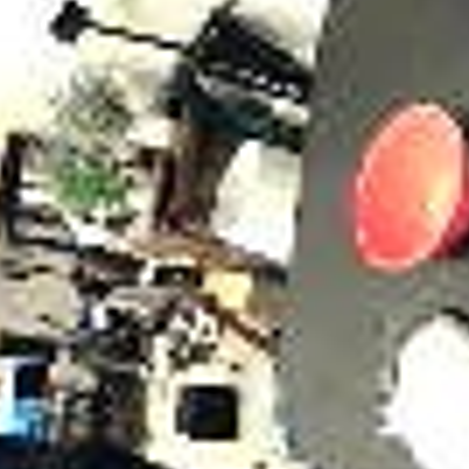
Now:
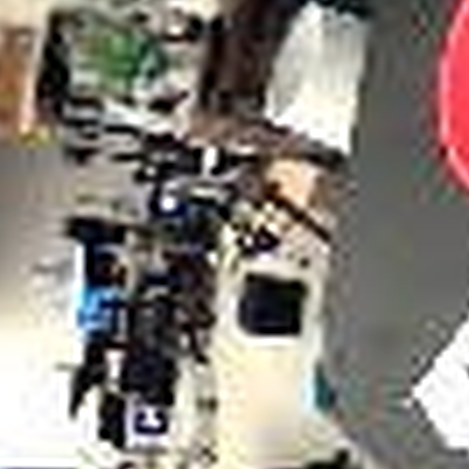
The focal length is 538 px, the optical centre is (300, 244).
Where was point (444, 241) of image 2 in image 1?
[363, 306]
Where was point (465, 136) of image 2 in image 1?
[371, 233]
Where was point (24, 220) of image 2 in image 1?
out of view
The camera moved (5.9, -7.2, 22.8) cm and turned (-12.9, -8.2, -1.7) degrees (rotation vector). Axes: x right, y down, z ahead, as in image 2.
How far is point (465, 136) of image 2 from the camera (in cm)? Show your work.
Same point in image 1: (371, 233)
Lens distortion: too large to triangulate
Depth by eye ≈ 36.9 cm
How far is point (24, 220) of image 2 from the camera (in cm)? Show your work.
Same point in image 1: out of view, so can't triangulate
Depth by eye ≈ 560.1 cm
